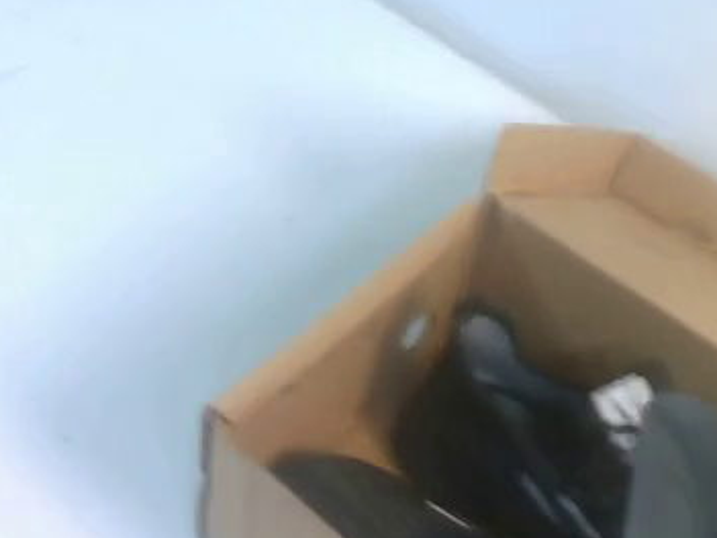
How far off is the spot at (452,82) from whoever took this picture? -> Around 0.929 meters
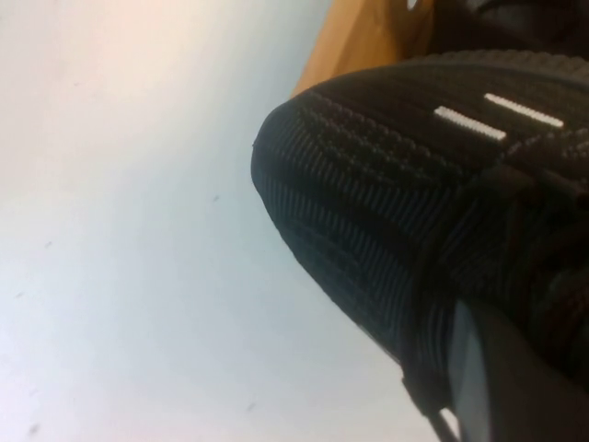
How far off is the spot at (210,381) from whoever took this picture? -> Around 0.413 meters
